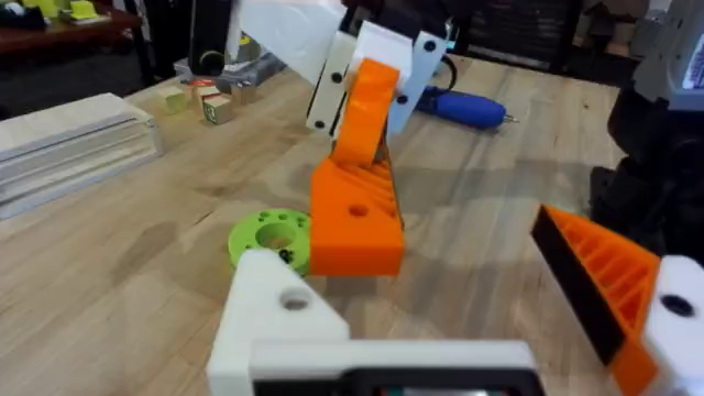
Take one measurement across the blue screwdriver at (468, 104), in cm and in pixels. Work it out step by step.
Real span ≈ 4.5 cm
Endpoints: (464, 123), (472, 94)
Span in the image = √((472 − 464)² + (123 − 94)²) = 30 px
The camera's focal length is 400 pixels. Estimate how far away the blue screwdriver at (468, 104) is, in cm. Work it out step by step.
Distance from the camera = focal length × real span / span in the image = 400 × 4.5 / 30 = 60.0 cm
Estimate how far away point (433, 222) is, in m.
0.445
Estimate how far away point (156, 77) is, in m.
2.591
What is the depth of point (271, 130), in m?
0.590
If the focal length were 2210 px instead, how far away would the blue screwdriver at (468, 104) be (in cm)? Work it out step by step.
Distance from the camera = focal length × real span / span in the image = 2210 × 4.5 / 30 = 331.5 cm
